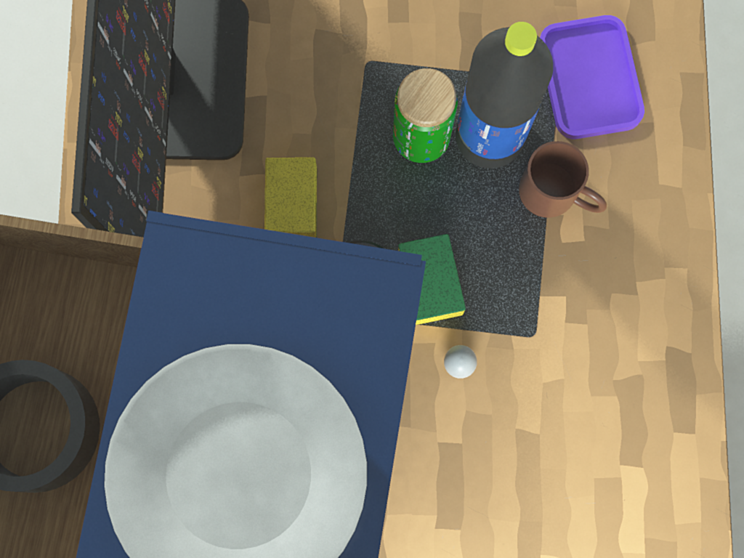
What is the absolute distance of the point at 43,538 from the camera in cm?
88.7

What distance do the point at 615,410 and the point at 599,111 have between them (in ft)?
1.245

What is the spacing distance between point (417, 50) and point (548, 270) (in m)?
0.331

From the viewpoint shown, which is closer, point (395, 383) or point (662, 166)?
point (395, 383)

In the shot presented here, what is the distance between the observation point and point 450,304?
4.513ft

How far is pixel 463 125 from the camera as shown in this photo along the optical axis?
137.2cm

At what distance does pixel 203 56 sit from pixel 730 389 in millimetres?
1241

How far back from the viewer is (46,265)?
3.051 feet

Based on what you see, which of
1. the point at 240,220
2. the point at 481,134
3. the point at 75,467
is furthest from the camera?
the point at 240,220

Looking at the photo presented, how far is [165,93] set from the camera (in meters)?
1.349

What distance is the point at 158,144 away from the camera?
51.60 inches

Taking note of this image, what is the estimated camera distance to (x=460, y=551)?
135.7 cm

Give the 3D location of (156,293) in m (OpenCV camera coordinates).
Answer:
(-0.152, 0.010, 0.808)

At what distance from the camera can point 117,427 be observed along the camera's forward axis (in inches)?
30.31

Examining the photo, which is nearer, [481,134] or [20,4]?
[481,134]

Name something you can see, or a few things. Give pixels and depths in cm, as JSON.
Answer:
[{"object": "plate", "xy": [235, 461], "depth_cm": 78.1}, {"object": "ball", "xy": [460, 361], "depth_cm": 136.1}]

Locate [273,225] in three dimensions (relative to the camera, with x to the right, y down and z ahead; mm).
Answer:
(-119, -65, 1394)

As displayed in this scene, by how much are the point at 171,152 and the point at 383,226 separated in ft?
0.929
